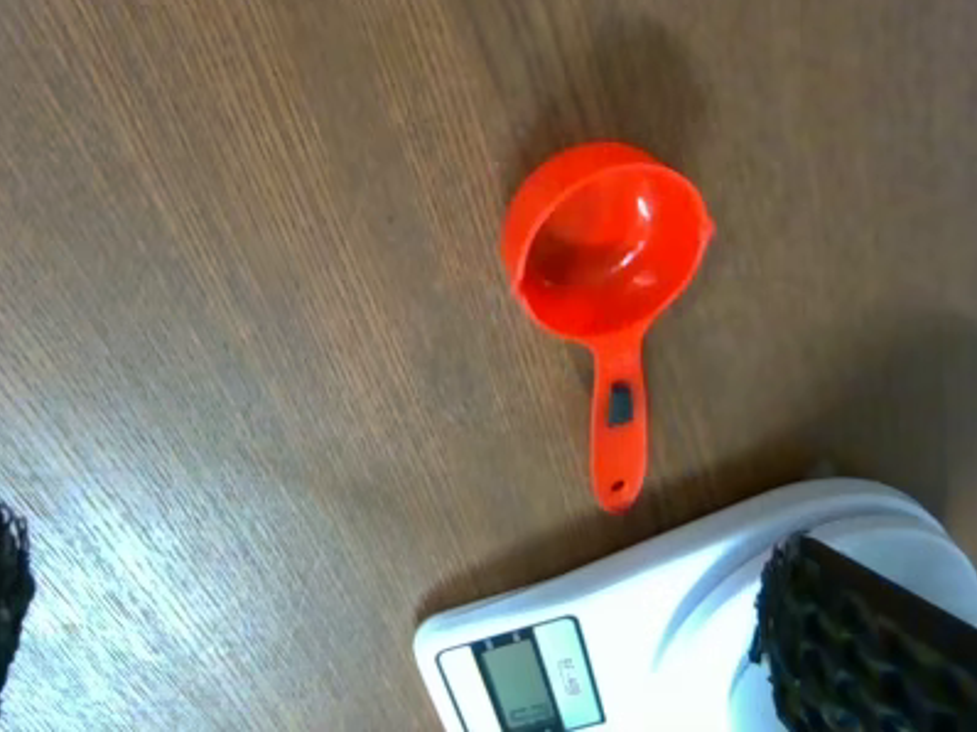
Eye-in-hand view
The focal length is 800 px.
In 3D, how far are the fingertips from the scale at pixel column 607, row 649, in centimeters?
My estimate: 25 centimeters.
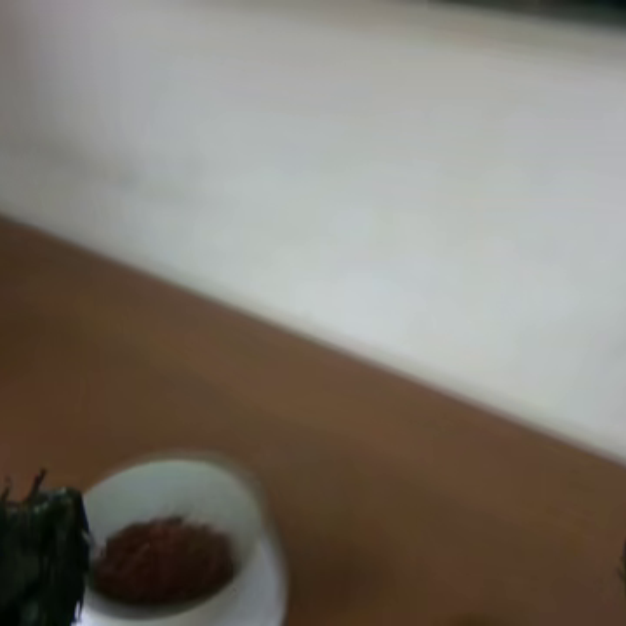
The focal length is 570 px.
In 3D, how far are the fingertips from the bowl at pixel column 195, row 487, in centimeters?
My estimate: 34 centimeters.
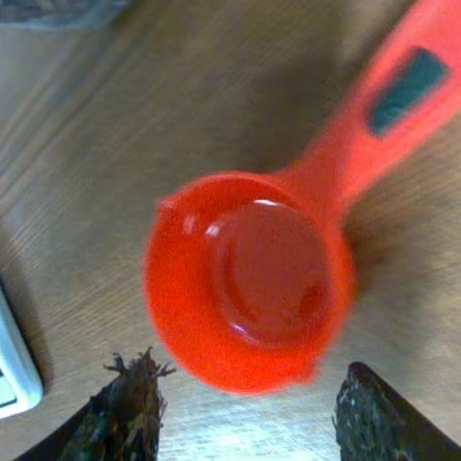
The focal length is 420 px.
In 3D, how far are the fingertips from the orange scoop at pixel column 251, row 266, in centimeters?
My estimate: 5 centimeters.
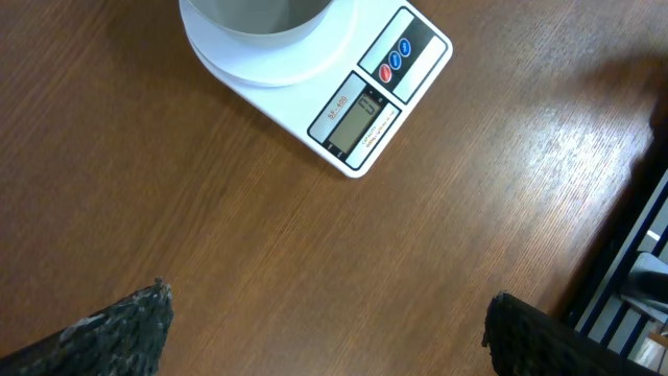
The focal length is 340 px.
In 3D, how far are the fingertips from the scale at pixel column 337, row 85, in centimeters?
My estimate: 23 centimeters.
